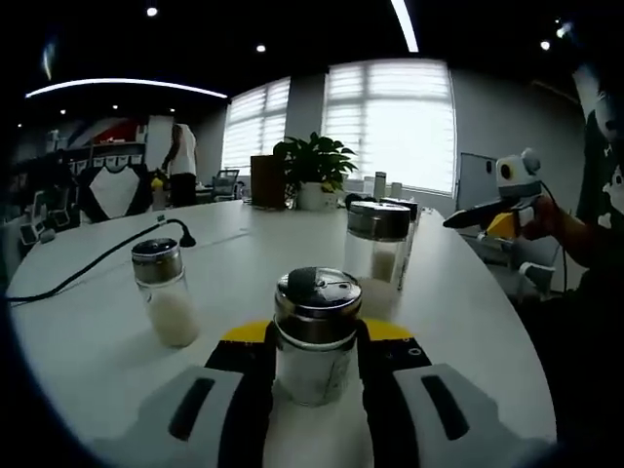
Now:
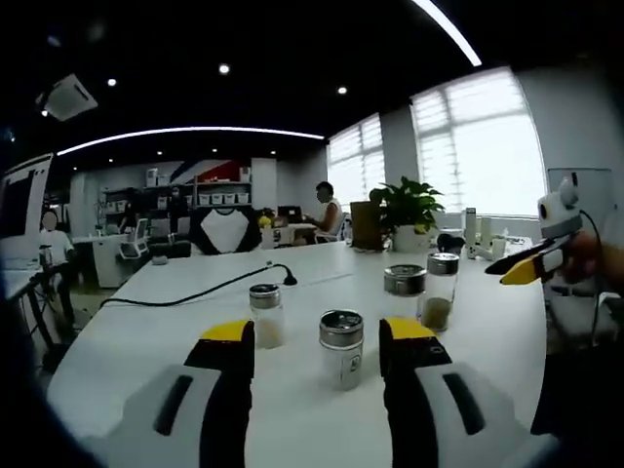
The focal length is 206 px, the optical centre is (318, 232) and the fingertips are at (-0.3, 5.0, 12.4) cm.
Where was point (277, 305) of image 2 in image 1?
[178, 274]
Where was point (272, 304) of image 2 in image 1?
[170, 274]
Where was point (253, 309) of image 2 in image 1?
[140, 285]
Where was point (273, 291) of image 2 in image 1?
[168, 249]
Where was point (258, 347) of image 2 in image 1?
[160, 345]
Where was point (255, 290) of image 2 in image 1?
[141, 249]
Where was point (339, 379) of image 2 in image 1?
[323, 393]
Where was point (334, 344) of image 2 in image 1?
[310, 340]
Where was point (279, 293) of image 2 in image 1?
[178, 253]
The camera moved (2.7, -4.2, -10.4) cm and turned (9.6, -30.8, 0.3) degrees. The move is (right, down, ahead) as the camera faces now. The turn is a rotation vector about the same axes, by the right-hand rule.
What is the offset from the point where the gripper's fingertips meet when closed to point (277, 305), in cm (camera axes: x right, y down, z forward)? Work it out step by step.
In image 1: (178, 274)
Lens distortion: too large to triangulate
Depth by eye ≈ 26.1 cm
Right of the camera ≈ -5.6 cm
Down from the camera ≈ 9.9 cm
From the fingertips = (right, down, depth) − fingertips = (-5.6, 9.9, 26.1) − (-0.3, 5.0, 12.4) = (-5.3, 4.9, 13.7) cm
Between the fingers? no
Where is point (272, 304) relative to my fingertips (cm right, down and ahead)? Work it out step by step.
In image 1: (170, 274)
Lens distortion: too large to triangulate
Depth by eye ≈ 25.6 cm
Right of the camera ≈ -6.1 cm
Down from the camera ≈ 9.6 cm
From the fingertips = (right, down, depth) − fingertips = (-6.1, 9.6, 25.6) − (-0.3, 5.0, 12.4) = (-5.8, 4.6, 13.2) cm
Between the fingers? no
